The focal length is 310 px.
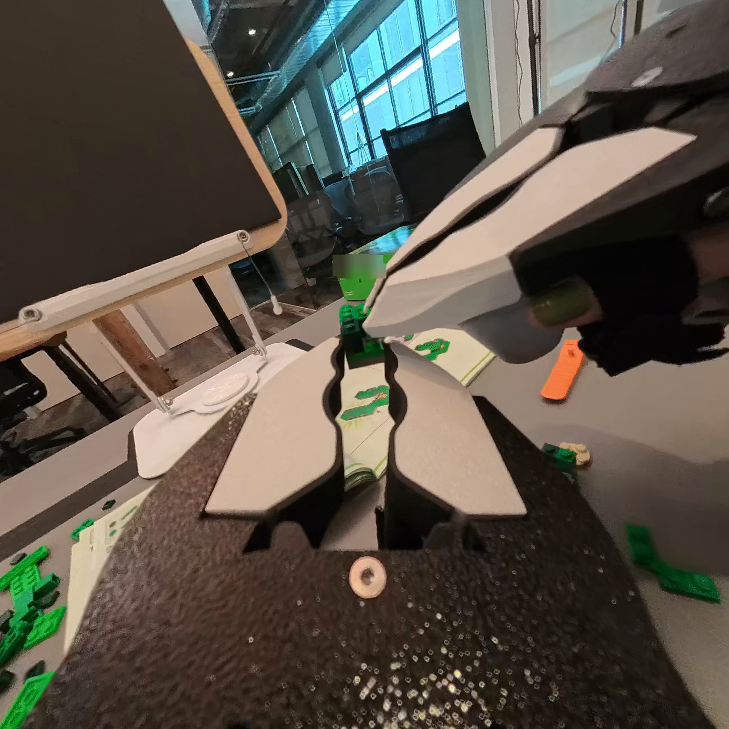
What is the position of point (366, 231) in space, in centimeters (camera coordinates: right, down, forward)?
(2.7, -146.3, 336.2)

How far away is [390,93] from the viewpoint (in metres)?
4.675

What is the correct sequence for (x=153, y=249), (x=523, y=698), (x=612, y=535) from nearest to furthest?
(x=523, y=698) → (x=612, y=535) → (x=153, y=249)

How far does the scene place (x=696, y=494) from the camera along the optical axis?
149mm

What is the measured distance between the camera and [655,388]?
0.207m

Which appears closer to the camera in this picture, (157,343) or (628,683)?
(628,683)

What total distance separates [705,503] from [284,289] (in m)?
4.155

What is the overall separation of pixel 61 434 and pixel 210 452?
10.009 ft

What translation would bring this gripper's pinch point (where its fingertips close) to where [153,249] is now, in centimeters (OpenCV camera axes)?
(-20.7, -10.4, 15.5)

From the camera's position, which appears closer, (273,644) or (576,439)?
(273,644)

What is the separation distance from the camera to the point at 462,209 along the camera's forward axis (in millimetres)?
108

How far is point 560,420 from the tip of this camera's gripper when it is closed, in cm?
15.6

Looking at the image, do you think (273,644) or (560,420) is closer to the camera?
(273,644)

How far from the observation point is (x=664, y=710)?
40 millimetres

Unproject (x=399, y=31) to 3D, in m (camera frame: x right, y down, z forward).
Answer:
(0.471, -4.460, 4.099)

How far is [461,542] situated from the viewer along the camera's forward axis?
0.060 m

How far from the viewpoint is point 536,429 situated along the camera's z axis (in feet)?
0.688

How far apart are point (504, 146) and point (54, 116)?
38.5 centimetres

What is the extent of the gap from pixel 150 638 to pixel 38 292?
0.346 meters

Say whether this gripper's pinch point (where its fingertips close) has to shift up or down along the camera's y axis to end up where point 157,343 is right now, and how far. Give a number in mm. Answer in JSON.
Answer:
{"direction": "up", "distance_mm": 213}

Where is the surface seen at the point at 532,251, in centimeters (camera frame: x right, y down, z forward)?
(4.1, -2.7, 7.4)

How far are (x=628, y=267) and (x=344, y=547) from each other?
0.187m

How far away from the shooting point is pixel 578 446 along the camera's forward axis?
0.602 ft

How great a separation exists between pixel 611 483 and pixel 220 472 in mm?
196

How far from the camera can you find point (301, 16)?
3.808 meters

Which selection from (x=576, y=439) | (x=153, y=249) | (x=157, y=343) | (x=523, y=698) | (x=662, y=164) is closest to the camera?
(x=523, y=698)

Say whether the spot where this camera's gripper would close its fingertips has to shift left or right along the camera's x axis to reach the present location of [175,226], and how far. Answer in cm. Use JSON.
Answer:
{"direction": "left", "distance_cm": 19.2}
